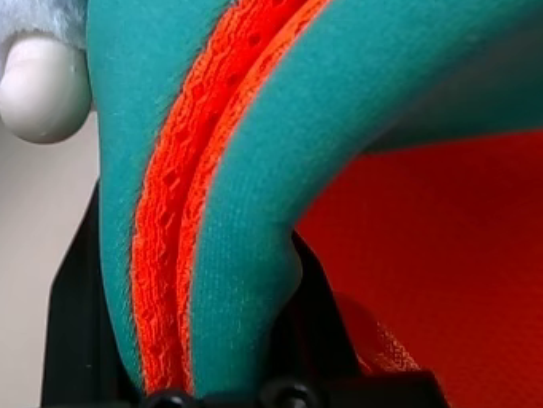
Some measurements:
**Question:** How much deeper does pixel (497, 397) sit in the image than pixel (253, 284) (meters)?
**Answer:** About 0.097 m

**Question:** How much deeper does pixel (441, 353) sit in the image than pixel (239, 147) (meters)?
**Answer:** About 0.113 m

**Question:** Where along the depth axis is pixel (188, 98), counting from the camera (meters)?
**Answer:** About 0.063 m

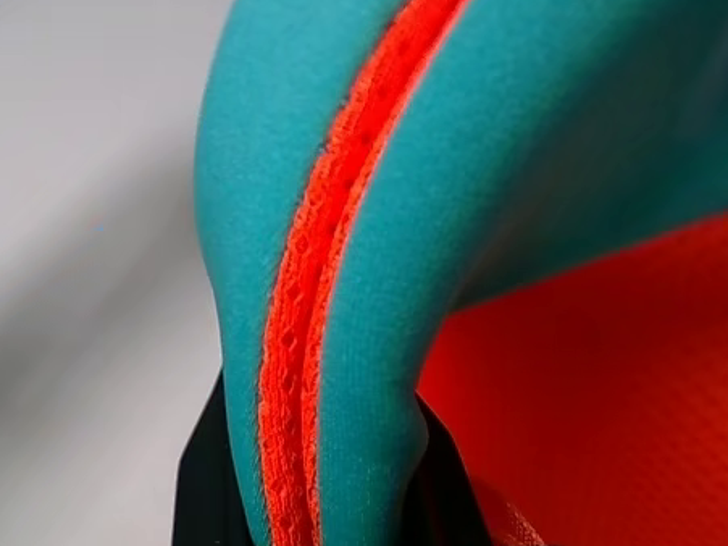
**Question:** Where along the depth axis is pixel (238, 149), counting from the camera (meters)?
**Answer:** About 0.070 m

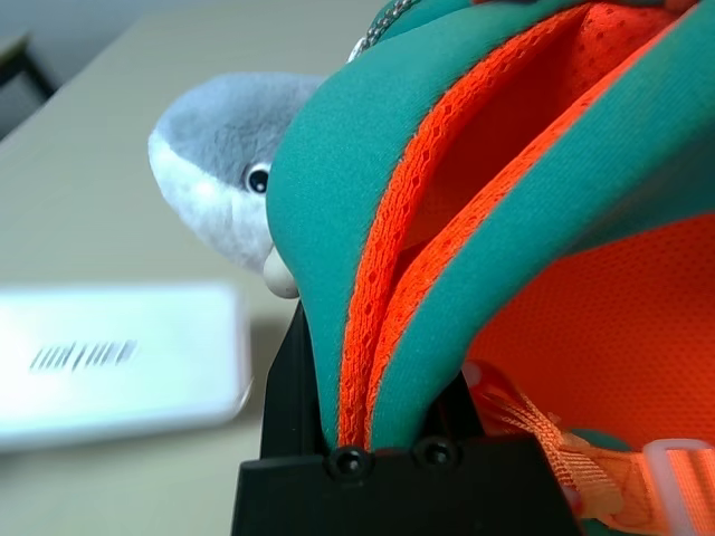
**Question:** Where along the depth axis is pixel (324, 475), counting from the camera (meters)?
**Answer:** About 0.067 m

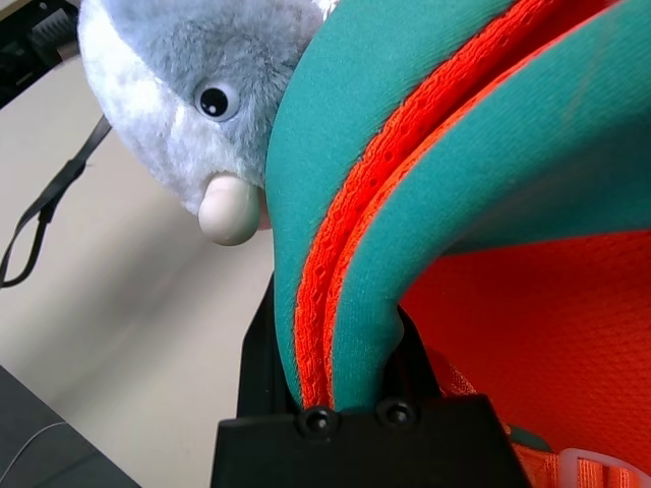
**Question:** Where along the depth axis is pixel (352, 247), counting from the camera (meters)?
**Answer:** About 0.065 m

